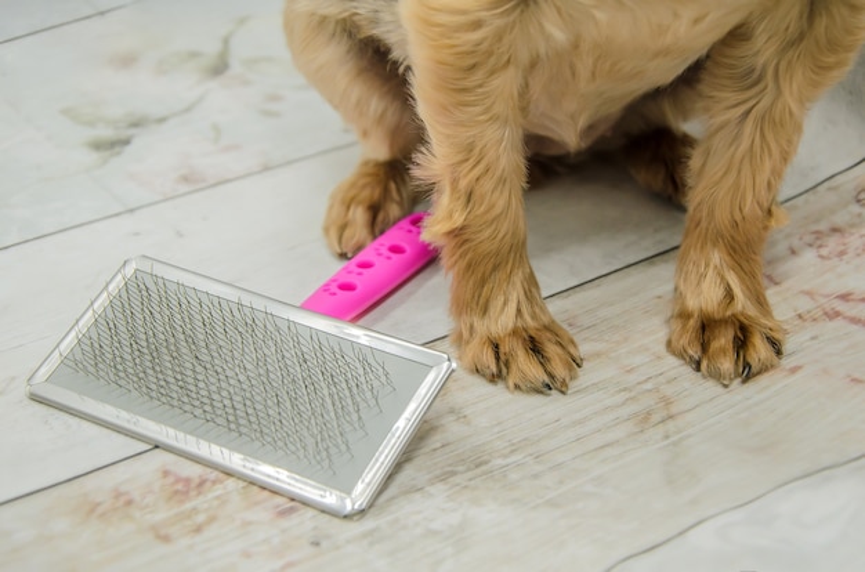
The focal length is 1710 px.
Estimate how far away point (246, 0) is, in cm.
66.1
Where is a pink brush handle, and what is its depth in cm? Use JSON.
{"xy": [373, 271], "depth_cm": 51.0}
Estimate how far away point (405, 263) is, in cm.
51.8
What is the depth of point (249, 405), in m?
0.466
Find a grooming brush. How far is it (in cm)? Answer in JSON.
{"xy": [252, 376], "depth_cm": 47.3}
